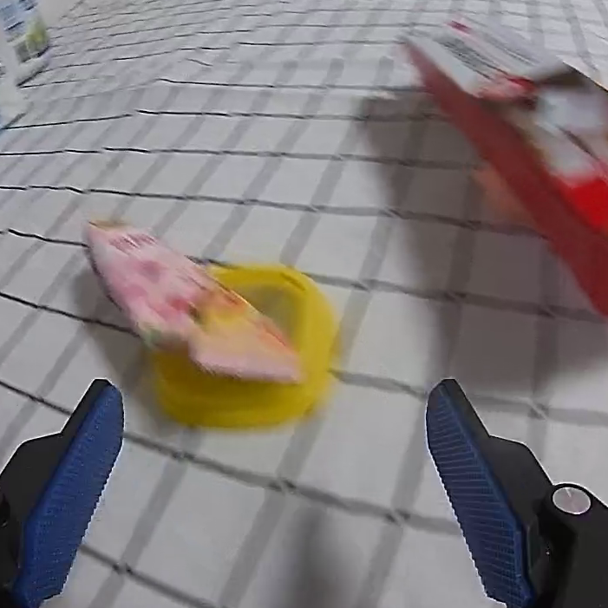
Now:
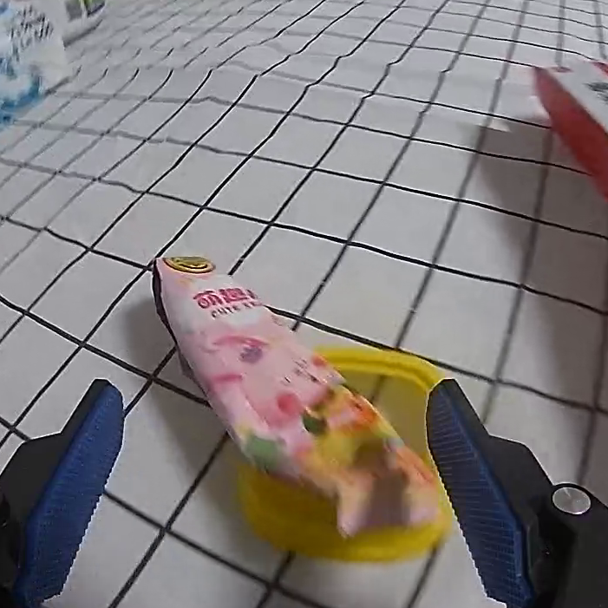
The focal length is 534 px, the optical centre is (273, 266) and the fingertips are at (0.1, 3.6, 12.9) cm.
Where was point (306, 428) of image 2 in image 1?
[191, 318]
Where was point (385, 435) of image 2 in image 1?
[249, 313]
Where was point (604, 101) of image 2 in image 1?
[445, 48]
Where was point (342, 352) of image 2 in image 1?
[234, 274]
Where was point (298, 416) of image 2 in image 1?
[184, 310]
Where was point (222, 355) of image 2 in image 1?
[131, 277]
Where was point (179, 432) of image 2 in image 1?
[113, 355]
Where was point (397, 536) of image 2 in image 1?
[275, 400]
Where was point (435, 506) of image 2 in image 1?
[300, 369]
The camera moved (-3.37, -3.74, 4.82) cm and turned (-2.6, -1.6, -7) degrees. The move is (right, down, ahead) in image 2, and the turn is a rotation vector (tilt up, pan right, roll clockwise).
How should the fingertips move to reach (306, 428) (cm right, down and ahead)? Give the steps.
In image 1: (191, 318)
Lens distortion: small
Without the rotation = (191, 318) rotated by (2.6, 1.6, 7) degrees = (202, 284)
Parallax in y = 284 - 428 = -144 px
Pixels from centre = 284 - 266 = 18 px
Depth = (focal length * move down - pixels from centre * move ahead) / parallax = (534 * (-3.74) - 18 * 4.82) / (-144) = (-1997.16 - 86.76) / (-144) = -2083.92 / (-144) = 14.5 cm
Right of the camera: about 0.9 cm
Down from the camera: about 4.6 cm
From the fingertips = (right, down, depth) - fingertips = (0.9, 4.6, 14.5) - (0.1, 3.6, 12.9) = (0.8, 1.0, 1.6) cm
Would closing now pinch that exact spot? maybe
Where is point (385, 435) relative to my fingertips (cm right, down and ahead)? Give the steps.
In image 1: (249, 313)
Lens distortion: small
Without the rotation = (249, 313) rotated by (2.6, 1.6, 7) degrees = (260, 286)
Parallax in y = 286 - 435 = -149 px
Pixels from centre = 286 - 266 = 20 px
Depth = (focal length * move down - pixels from centre * move ahead) / parallax = (534 * (-3.74) - 20 * 4.82) / (-149) = (-1997.16 - 96.4) / (-149) = -2093.56 / (-149) = 14.1 cm
Right of the camera: about 3.1 cm
Down from the camera: about 4.7 cm
From the fingertips = (right, down, depth) - fingertips = (3.1, 4.7, 14.1) - (0.1, 3.6, 12.9) = (3.0, 1.1, 1.2) cm
Would closing now pinch that exact spot? maybe
